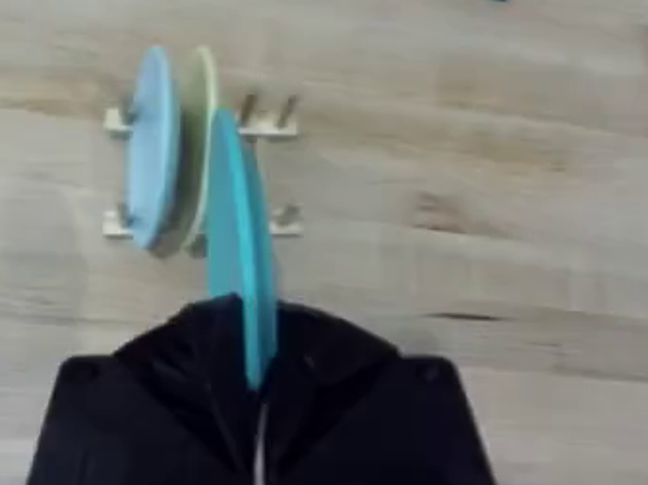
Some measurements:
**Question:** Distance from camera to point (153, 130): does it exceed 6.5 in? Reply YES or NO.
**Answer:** YES.

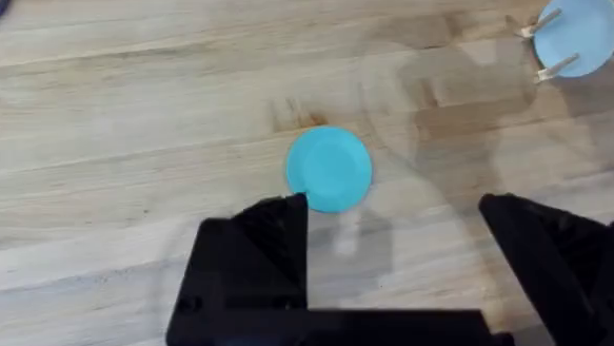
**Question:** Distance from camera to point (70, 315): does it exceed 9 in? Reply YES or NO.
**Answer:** YES.

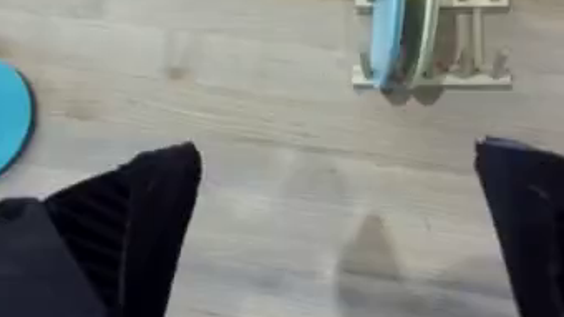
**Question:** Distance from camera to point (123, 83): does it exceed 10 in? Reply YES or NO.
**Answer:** YES.

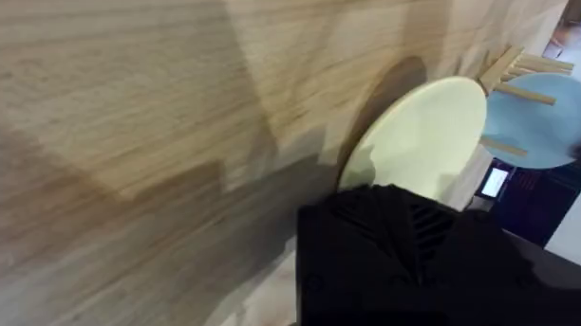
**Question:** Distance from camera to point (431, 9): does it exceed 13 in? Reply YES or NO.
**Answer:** NO.

